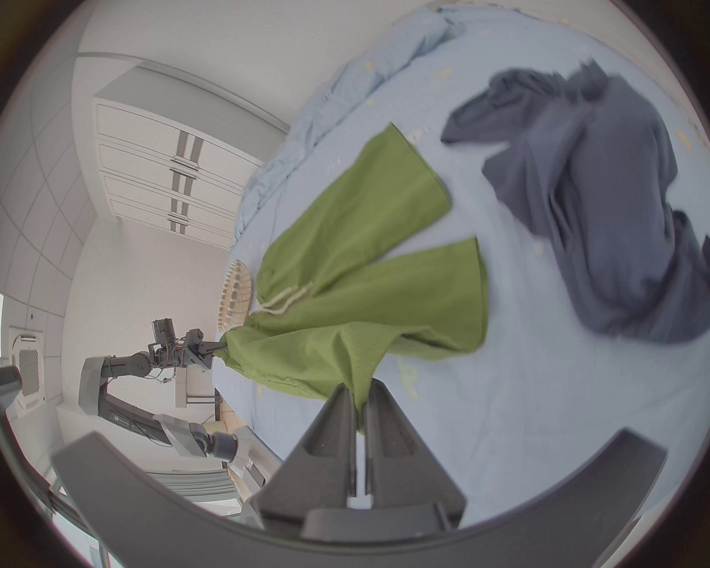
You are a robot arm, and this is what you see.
The camera is separated from the spot at (291,258) by 376 mm.
The distance between the camera and the spot at (245,124) comes out to 1068 mm.
When the spot at (237,144) and the spot at (383,237) are compared by camera distance, the farther is the spot at (237,144).
